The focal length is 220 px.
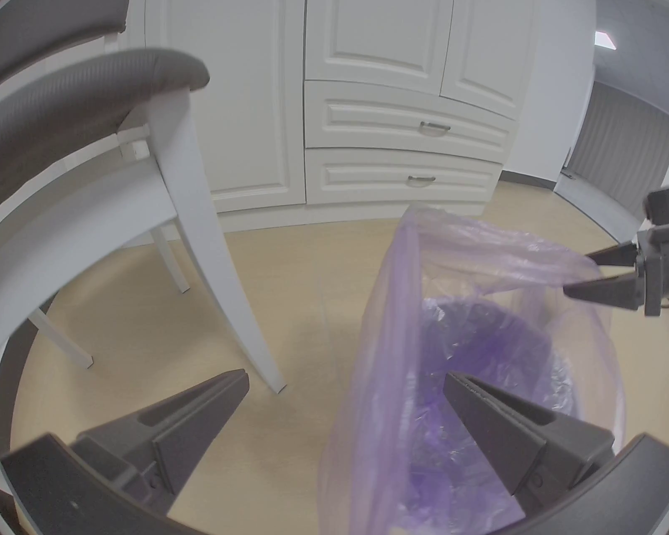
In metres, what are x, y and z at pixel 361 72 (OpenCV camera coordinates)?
(0.065, -0.506, 0.439)

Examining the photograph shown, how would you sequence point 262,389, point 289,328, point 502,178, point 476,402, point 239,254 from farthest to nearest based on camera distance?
point 502,178
point 239,254
point 289,328
point 262,389
point 476,402

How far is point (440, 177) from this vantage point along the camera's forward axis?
0.701 meters

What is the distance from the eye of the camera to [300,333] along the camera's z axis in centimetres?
44.6

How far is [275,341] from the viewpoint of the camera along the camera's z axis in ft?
1.401

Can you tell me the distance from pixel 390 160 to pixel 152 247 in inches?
34.50

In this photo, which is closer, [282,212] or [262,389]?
[262,389]

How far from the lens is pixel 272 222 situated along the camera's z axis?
0.724 metres

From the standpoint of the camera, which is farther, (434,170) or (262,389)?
(434,170)

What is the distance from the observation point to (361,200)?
72.0 centimetres

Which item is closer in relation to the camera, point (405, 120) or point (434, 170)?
point (405, 120)

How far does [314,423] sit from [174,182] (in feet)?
1.235

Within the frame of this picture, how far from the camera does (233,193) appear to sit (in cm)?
61.2

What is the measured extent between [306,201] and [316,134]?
0.215 metres

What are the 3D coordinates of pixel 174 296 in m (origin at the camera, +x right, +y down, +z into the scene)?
(-0.424, 0.077, 0.496)

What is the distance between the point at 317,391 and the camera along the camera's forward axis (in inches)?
13.98

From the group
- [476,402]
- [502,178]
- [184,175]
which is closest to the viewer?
[476,402]

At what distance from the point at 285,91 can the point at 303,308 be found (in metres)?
0.542

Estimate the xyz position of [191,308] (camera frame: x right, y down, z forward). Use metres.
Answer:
(-0.352, 0.101, 0.472)

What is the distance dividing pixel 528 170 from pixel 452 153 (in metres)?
1.484

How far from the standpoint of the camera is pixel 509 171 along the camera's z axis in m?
1.322

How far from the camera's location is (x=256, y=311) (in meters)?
0.482

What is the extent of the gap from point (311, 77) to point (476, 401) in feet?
2.141
